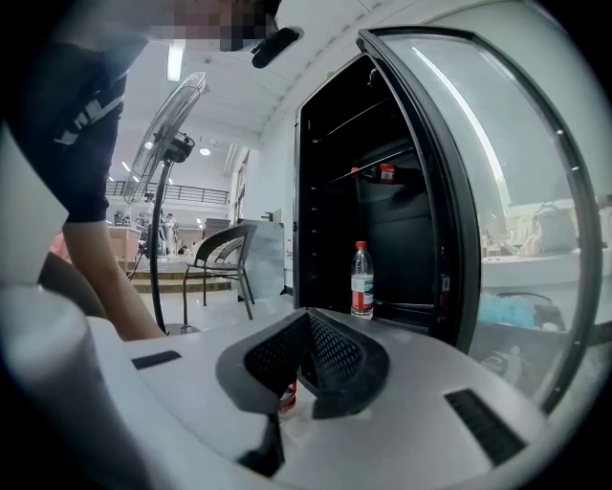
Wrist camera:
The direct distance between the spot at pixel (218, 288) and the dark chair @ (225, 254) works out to 741 mm.
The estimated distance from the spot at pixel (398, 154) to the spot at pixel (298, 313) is 359 mm.
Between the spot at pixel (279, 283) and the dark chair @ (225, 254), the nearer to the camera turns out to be the dark chair @ (225, 254).
